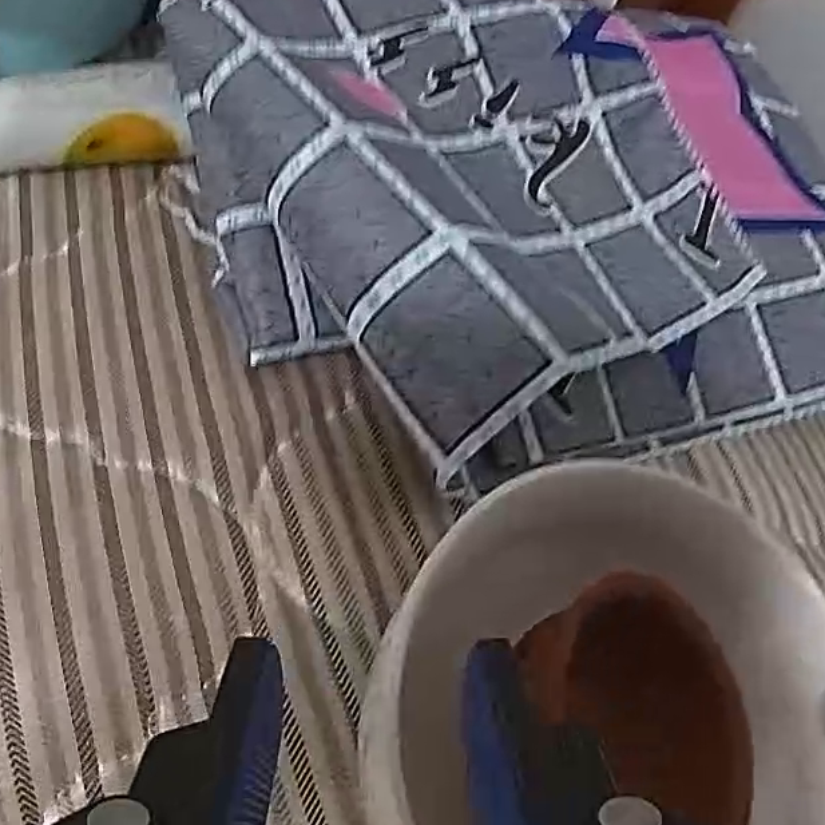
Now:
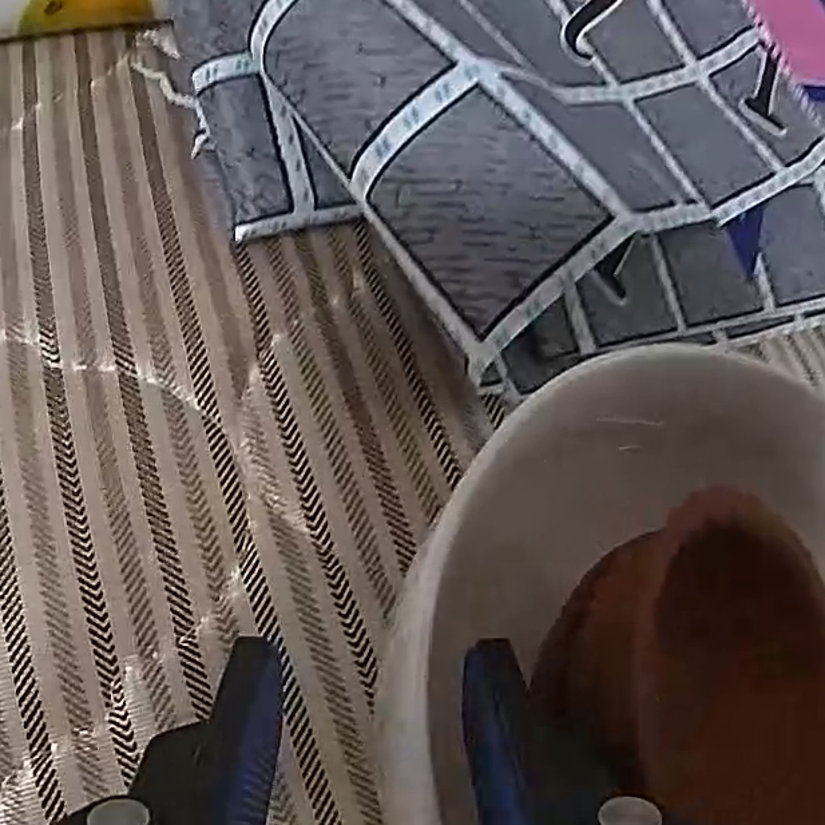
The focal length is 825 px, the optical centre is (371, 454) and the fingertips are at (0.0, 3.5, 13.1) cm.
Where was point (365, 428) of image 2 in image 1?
[353, 520]
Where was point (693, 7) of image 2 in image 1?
[643, 153]
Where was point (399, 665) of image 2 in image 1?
[378, 715]
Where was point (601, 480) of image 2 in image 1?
[542, 564]
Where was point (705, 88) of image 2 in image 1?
[649, 228]
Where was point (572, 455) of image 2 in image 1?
[519, 544]
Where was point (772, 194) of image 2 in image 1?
[704, 321]
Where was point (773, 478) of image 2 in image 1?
[683, 566]
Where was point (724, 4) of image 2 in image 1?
[670, 150]
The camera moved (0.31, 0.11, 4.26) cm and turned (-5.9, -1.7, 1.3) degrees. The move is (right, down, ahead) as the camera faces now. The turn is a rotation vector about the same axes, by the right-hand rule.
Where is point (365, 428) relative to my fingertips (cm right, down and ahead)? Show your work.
In image 1: (353, 520)
Lens distortion: small
Without the rotation = (353, 520) rotated by (5.9, 1.7, -1.3) degrees = (378, 435)
Disparity in x = 378 − 365 = 13 px
Pixels from centre = 378 − 371 = 7 px
Depth = (focal length × move right − pixels from centre × move ahead) / disparity = (825 × 0.31 − 7 × 4.26) / 13 = (255.75 − 29.82) / 13 = 225.93 / 13 = 17.4 cm
Right of the camera = (x − centre x) × depth / focal length = (365 − 371) × 17.4 / 825 = -0.1 cm
Down from the camera = (y − centre y) × depth / focal length = (428 − 454) × 17.4 / 825 = -0.5 cm
Offset = (right, down, depth) − fingertips = (-0.1, -0.5, 17.4) − (0.0, 3.5, 13.1) = (-0.1, -4.0, 4.3) cm
Between the fingers? no
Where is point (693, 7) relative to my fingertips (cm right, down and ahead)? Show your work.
In image 1: (643, 153)
Lens distortion: too large to triangulate
Estimated depth ≈ 21.5 cm
Right of the camera ≈ 10.0 cm
Down from the camera ≈ -13.9 cm
Offset = (right, down, depth) − fingertips = (10.0, -13.9, 21.5) − (0.0, 3.5, 13.1) = (10.0, -17.4, 8.4) cm
Between the fingers? no
